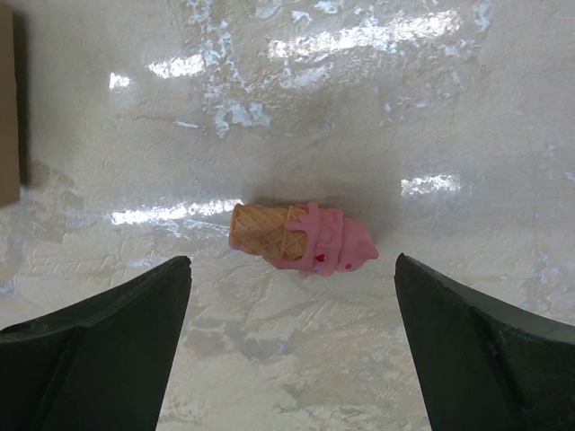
Query: How big is the gap between the gripper tips and the box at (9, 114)? [centimetres] Round it. Reply in plain English.
Result: Looks like 17 cm.
Query: How big is the gap between the gripper tips and the pink ice-cream toy? [centimetres] Round it. Reply in plain English.
Result: Looks like 2 cm.
